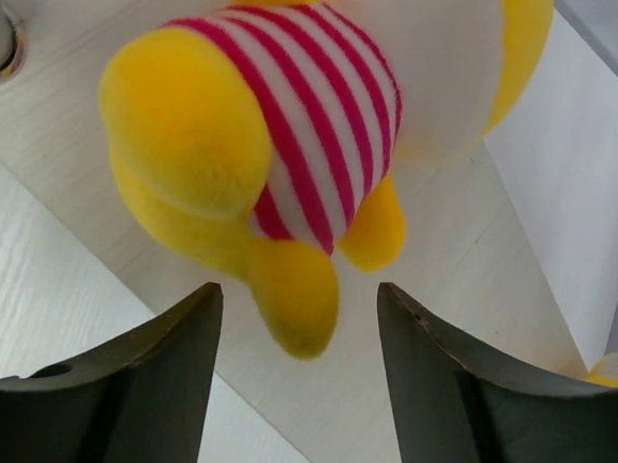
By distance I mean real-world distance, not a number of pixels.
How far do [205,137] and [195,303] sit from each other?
0.049 meters

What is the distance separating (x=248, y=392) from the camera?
19.0cm

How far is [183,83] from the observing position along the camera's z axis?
9.0 centimetres

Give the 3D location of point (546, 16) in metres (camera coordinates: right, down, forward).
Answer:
(0.076, -0.069, 0.132)

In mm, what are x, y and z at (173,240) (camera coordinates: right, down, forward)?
(-41, 3, 126)

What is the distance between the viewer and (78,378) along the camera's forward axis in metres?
0.068

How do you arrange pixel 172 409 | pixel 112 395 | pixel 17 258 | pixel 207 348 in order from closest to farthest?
1. pixel 112 395
2. pixel 172 409
3. pixel 207 348
4. pixel 17 258

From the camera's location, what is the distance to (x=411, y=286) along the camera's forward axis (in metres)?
0.233

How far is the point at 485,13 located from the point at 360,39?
0.038 m

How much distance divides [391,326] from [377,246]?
0.148 feet

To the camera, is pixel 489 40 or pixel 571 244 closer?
pixel 489 40

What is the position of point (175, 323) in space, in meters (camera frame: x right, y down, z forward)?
(-0.033, 0.022, 0.102)

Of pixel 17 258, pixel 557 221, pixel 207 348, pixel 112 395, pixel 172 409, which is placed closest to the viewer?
pixel 112 395

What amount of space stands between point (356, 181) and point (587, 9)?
432 mm

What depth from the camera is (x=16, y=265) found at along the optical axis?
0.194 m

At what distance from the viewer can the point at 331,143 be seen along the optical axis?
111 mm

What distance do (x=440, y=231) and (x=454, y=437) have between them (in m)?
0.181

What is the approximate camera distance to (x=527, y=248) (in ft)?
0.935

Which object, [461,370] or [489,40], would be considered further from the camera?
[489,40]

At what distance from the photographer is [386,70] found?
0.128 m

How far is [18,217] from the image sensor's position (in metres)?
0.193

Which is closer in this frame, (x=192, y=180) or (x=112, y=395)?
(x=112, y=395)

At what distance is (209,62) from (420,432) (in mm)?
95
